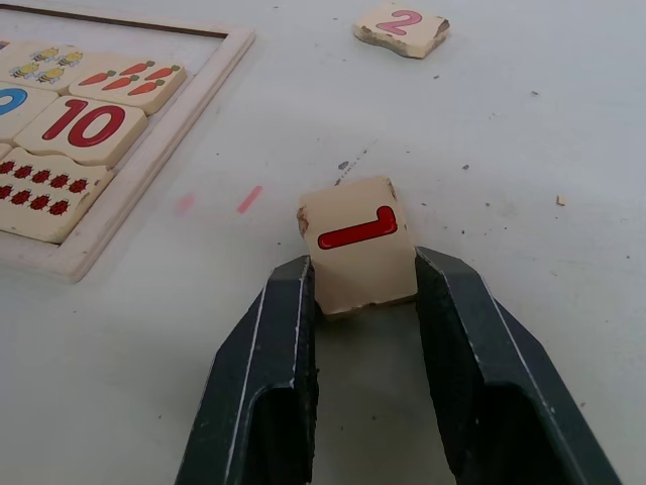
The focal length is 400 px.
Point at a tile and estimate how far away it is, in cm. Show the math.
Pixel: (350, 222)
Opposite edges: (311, 255), (407, 233)
Size in the image = sqrt((407 - 311)^2 + (255 - 233)^2) = 98 px
Actual size: about 2.5 cm
Depth = focal length * actual size / size in the image = 400 * 2.5 / 98 = 10.2 cm
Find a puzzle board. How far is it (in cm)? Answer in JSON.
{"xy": [200, 53], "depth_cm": 16.5}
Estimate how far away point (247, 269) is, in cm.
10.5
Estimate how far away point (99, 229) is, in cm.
11.1
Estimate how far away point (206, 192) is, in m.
0.121
